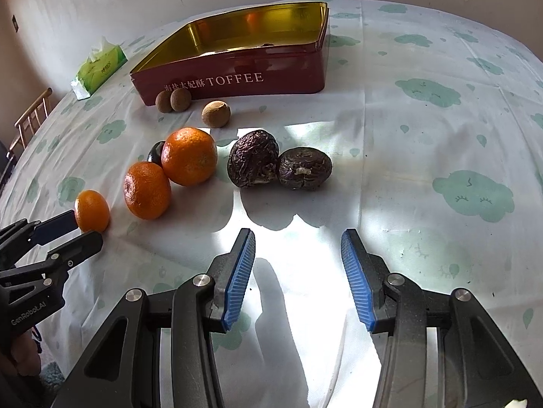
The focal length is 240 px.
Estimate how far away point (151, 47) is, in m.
0.432
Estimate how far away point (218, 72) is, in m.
0.204
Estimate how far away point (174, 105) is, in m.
0.216
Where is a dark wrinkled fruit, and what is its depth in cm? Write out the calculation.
Location: (302, 167)
Edges: (277, 166), (331, 170)
Apparent size = √((331 − 277)² + (170 − 166)²) = 54 px
Real size ≈ 3.3 cm
Depth = focal length × real size ÷ apparent size = 240 × 3.3 ÷ 54 = 14.7 cm
